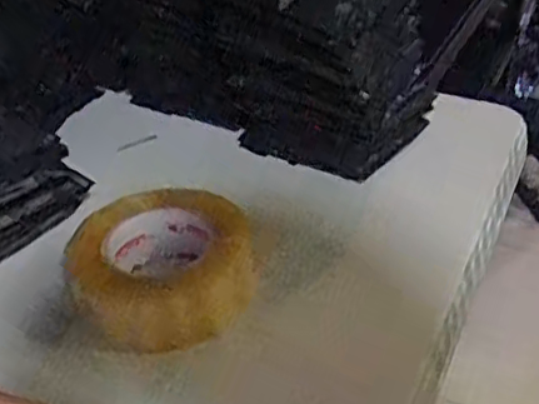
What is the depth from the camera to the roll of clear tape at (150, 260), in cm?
54.9
